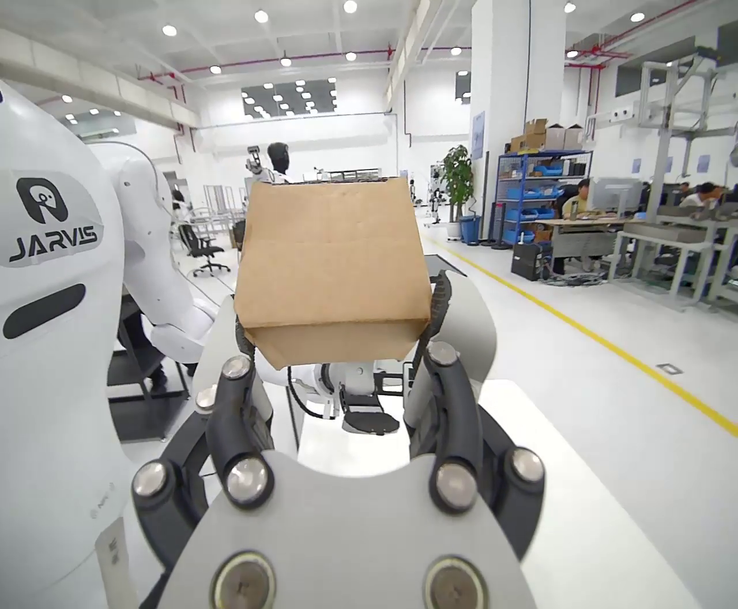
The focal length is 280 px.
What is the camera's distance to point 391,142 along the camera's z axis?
21.213 ft

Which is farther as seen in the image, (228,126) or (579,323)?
(228,126)

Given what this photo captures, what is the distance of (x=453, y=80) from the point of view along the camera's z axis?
5967 mm

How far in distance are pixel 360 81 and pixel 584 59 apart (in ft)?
15.666

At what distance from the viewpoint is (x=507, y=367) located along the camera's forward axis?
1932mm

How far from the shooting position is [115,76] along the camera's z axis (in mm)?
4331

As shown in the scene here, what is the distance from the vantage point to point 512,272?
3907mm

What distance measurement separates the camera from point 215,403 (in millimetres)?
78

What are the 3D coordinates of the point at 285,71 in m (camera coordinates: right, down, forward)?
(-1.562, -4.818, 5.686)

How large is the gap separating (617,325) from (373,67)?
6742 mm

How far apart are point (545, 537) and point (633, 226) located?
4.218m

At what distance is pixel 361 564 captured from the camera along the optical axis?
0.159ft

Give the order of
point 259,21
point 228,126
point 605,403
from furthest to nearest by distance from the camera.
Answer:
point 228,126 → point 259,21 → point 605,403

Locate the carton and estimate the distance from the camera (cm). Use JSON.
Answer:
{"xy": [331, 259], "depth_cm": 11.4}

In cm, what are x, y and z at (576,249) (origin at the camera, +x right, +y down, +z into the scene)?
(295.6, -66.6, 363.1)

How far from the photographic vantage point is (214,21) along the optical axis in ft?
12.975

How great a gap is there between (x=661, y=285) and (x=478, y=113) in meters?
3.663

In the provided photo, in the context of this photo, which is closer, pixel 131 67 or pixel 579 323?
pixel 579 323
